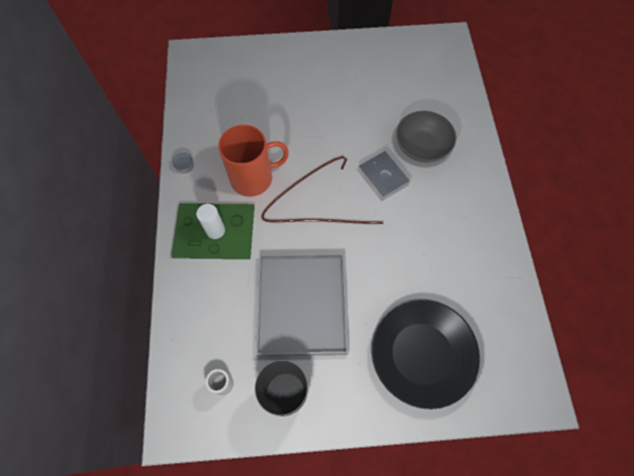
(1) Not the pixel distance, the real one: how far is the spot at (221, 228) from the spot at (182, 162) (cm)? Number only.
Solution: 17.9
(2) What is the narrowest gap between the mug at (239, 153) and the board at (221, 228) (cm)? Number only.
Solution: 1.9
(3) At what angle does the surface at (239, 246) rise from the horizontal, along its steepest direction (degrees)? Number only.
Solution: 0
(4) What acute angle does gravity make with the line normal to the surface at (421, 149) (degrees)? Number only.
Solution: 0
